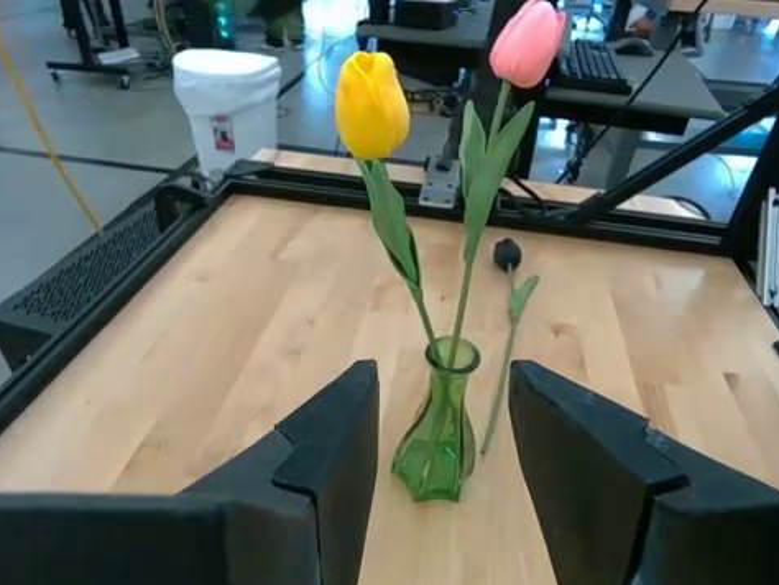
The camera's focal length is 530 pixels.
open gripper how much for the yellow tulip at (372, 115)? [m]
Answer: Somewhere near 0.030 metres.
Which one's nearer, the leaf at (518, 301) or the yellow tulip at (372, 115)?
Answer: The yellow tulip, it seems.
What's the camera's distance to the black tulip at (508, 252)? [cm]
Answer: I'd say 67.5 centimetres.
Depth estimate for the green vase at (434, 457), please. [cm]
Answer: Its depth is about 39.0 centimetres.
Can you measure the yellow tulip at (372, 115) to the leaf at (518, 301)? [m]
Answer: Around 0.423 metres, point to point.
